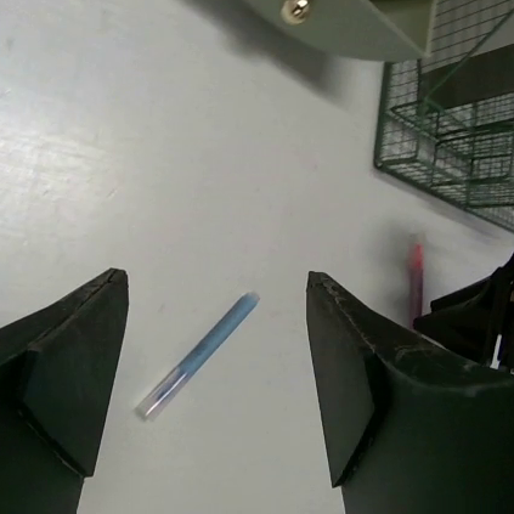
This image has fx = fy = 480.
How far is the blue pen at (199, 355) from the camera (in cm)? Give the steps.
Actual span: about 12.0 cm
Endpoints: (141, 417), (257, 295)
Span in the image = sqrt((257 - 141)^2 + (417 - 295)^2) = 168 px
Distance from the camera = focal length * actual span / span in the image = 480 * 12.0 / 168 = 34.3 cm
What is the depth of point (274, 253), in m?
0.391
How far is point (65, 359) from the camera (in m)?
0.095
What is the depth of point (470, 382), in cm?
6.4
